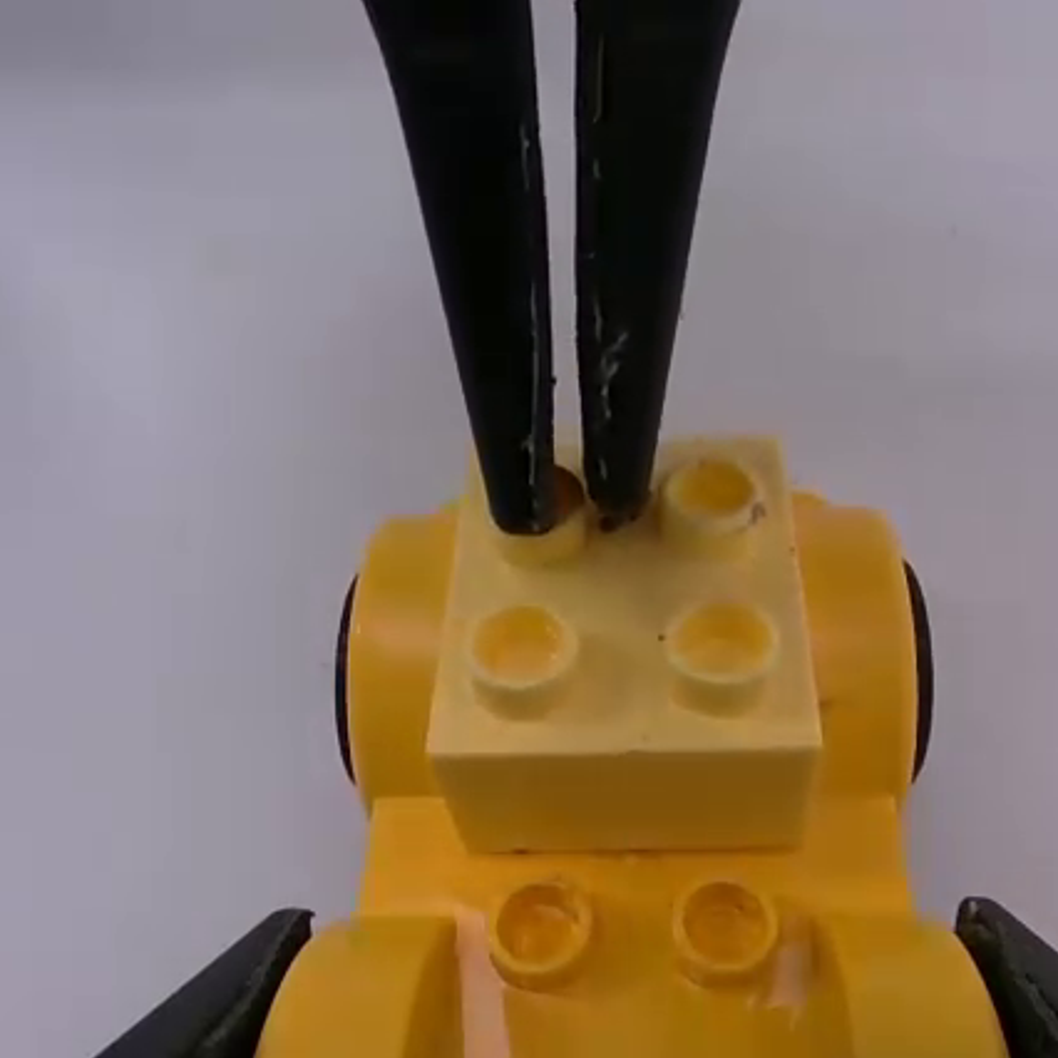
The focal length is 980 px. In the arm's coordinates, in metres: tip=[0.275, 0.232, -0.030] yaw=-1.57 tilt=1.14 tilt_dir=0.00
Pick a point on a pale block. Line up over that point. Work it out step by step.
Pale block: at (629, 783)
Spot straight below the gripper: (638, 962)
Gap right in the picture: about 0.000 m
Gap up in the picture: about 0.007 m
Picture right, in the arm's axes = (cos(yaw), sin(yaw)) = (cos(-1.57), sin(-1.57)) = (0.001, -1.000)
Picture up, in the arm's axes = (-sin(yaw), cos(yaw)) = (1.000, 0.001)
Move = gap right * picture right + gap up * picture up = 0.000 * (0.001, -1.000) + 0.007 * (1.000, 0.001) = (0.007, 0.000) m
New position = tip + move = (0.275, 0.232) + (0.007, 0.000) = (0.282, 0.232) m
Length of the move = sqrt(0.007^2 + 0.000^2) = 0.007 m
Already lined up (within 0.02 m)? 0.007 < 0.02, so yes
